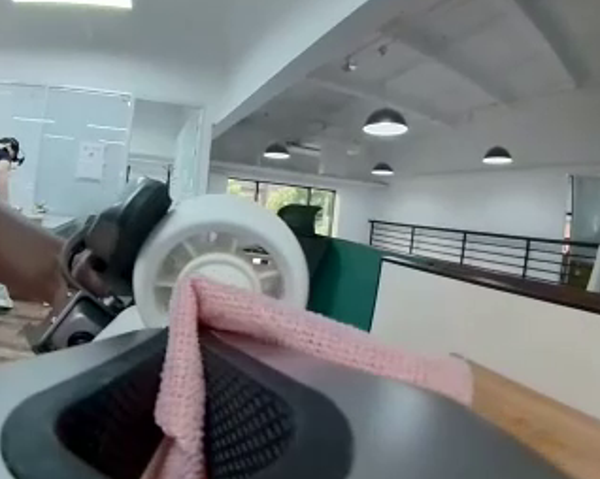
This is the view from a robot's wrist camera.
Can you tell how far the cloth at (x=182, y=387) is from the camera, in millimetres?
87 mm
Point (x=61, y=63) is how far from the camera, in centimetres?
209.4 cm
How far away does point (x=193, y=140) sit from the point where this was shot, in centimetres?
341.7 cm
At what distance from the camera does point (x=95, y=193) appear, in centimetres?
270.8 cm
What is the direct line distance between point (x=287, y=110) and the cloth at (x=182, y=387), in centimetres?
598.0 cm
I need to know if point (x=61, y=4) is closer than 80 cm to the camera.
no
